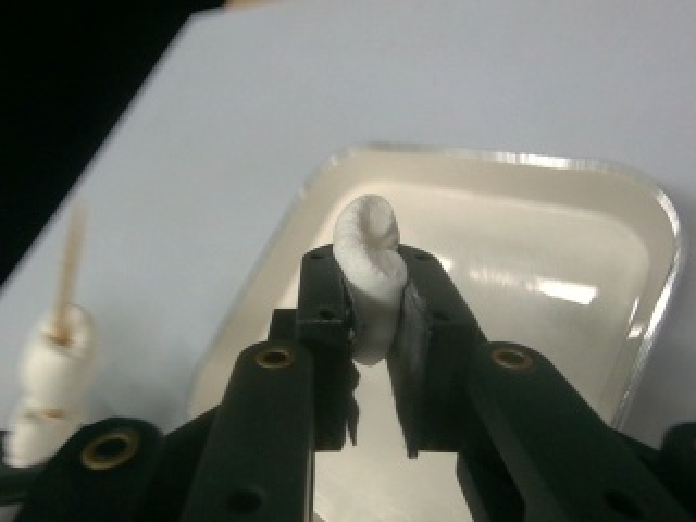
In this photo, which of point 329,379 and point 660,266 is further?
point 660,266

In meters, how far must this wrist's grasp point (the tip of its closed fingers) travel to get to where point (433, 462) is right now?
0.075

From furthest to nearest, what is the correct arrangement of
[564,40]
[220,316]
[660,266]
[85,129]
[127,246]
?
[85,129] > [127,246] > [220,316] > [564,40] > [660,266]

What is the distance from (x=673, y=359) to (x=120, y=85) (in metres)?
0.672

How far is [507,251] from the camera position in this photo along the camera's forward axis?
0.574 ft

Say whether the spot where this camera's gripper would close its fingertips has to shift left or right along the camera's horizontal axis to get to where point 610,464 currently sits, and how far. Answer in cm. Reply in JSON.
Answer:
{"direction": "right", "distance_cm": 2.7}

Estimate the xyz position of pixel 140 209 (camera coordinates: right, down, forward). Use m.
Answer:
(-0.157, -0.039, 0.346)

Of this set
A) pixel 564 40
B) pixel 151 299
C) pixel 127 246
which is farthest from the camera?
pixel 127 246

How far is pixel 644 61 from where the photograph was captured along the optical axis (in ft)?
0.601

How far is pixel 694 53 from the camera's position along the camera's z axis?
6.87 inches

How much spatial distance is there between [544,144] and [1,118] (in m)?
0.649

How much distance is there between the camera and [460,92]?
22.6cm

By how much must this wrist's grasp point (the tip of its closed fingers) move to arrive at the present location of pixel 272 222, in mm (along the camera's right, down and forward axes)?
(-43, -29, 144)

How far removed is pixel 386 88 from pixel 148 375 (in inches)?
8.03

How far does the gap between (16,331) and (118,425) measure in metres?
0.392

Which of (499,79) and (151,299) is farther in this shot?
(151,299)

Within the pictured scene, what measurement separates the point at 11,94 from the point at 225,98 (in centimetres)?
39.7

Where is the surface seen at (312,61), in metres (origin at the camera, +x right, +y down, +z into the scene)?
(-0.024, -0.132, 0.311)

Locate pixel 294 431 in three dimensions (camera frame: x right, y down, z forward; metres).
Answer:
(-0.006, 0.021, 0.057)

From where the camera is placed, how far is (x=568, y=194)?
0.541ft

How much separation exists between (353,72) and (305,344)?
0.238m

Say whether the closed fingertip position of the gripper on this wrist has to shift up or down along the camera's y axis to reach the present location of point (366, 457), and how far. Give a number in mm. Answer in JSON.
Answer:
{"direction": "down", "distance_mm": 61}

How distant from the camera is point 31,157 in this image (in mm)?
591

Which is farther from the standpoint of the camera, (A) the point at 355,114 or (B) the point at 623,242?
(A) the point at 355,114

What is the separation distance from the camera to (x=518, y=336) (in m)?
0.159

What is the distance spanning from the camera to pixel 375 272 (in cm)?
9.2

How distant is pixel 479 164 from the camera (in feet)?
0.594
